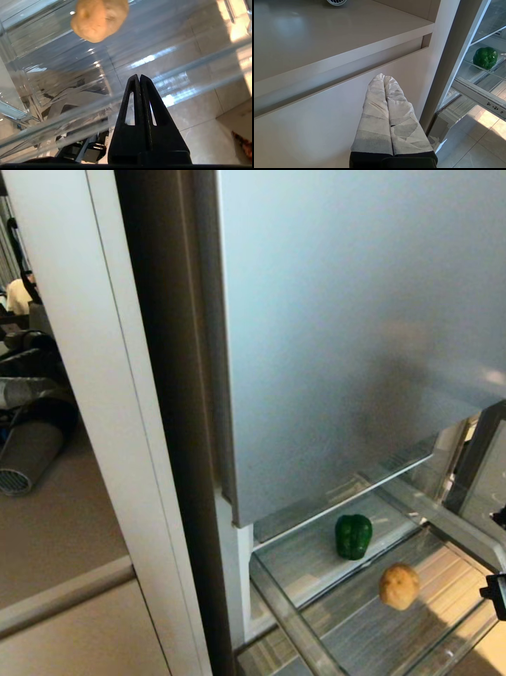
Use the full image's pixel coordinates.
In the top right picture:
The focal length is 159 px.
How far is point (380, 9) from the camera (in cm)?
34.2
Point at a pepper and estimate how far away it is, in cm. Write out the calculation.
Location: (485, 58)
Edges: (481, 67), (490, 47)
Size in the image = sqrt((490 - 481)^2 + (67 - 47)^2) = 22 px
Actual size: about 8.4 cm
Depth = focal length * actual size / size in the image = 159 * 8.4 / 22 = 60.7 cm
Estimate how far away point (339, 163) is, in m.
0.37
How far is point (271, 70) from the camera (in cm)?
17.6
